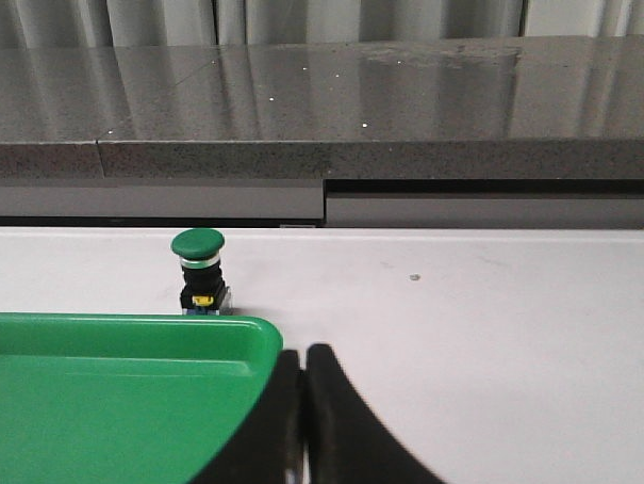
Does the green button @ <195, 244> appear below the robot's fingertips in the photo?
No
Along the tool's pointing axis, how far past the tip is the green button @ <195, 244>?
253mm
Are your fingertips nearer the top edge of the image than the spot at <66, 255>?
No
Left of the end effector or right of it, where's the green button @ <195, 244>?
Left
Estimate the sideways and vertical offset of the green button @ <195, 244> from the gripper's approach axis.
Left 80mm and down 62mm
